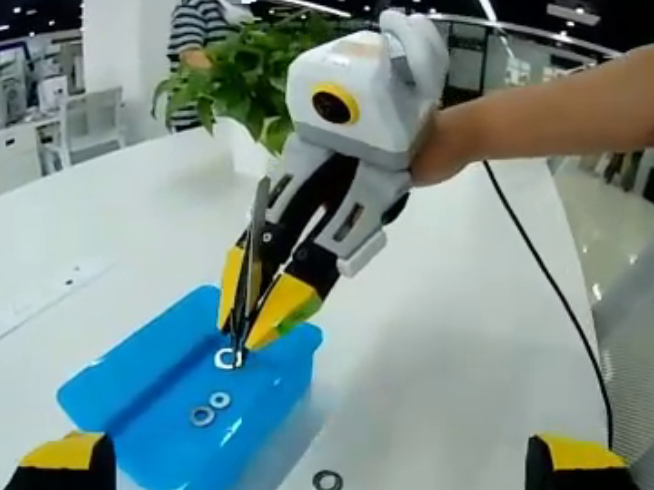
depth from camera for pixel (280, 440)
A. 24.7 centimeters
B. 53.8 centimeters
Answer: A. 24.7 centimeters
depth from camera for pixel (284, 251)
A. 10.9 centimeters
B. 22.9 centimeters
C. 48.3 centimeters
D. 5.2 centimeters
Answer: B. 22.9 centimeters
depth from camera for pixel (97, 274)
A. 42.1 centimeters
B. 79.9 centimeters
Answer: A. 42.1 centimeters
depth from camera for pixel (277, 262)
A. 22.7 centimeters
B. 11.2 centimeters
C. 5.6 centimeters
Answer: A. 22.7 centimeters
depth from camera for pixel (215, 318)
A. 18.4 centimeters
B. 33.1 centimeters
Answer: B. 33.1 centimeters
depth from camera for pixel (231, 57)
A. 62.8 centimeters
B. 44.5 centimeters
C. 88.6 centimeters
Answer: A. 62.8 centimeters
